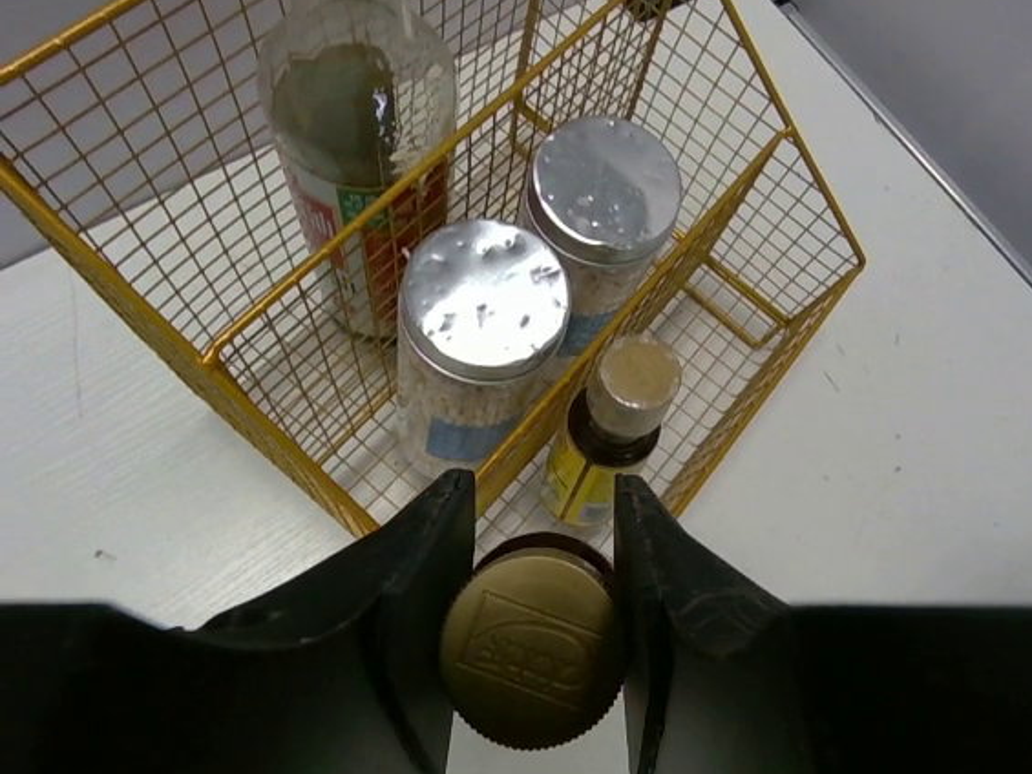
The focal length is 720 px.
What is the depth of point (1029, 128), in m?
0.517
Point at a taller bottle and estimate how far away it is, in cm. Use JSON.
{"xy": [355, 72], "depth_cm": 21.3}
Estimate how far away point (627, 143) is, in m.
0.268
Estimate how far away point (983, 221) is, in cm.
55.5
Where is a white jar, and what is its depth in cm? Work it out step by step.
Pixel: (484, 285)
Opposite edges: (399, 348), (556, 348)
Span in the image = 556 − 399 = 157 px
Physical span ≈ 5.5 cm
Depth = focal length × physical span / span in the image = 720 × 5.5 / 157 = 25.2 cm
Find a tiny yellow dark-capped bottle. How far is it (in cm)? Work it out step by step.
Pixel: (610, 431)
Opposite edges: (569, 405), (648, 456)
Span in the image = √((648 − 569)² + (456 − 405)²) = 94 px
Physical span ≈ 3.6 cm
Depth = focal length × physical span / span in the image = 720 × 3.6 / 94 = 27.6 cm
